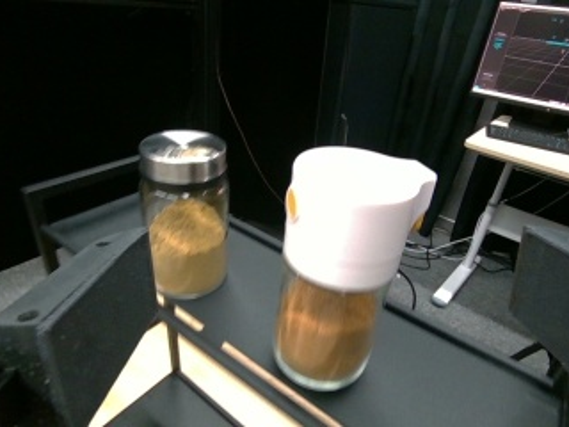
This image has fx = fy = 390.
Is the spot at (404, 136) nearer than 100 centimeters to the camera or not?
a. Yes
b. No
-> b
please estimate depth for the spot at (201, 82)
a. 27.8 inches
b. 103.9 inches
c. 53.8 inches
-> c
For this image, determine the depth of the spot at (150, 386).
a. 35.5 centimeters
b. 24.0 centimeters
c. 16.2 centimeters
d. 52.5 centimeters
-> d
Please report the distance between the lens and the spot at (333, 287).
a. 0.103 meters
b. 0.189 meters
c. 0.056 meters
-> b
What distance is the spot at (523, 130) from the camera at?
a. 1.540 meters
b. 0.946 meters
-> a
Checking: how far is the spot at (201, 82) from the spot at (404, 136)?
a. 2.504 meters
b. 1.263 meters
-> b
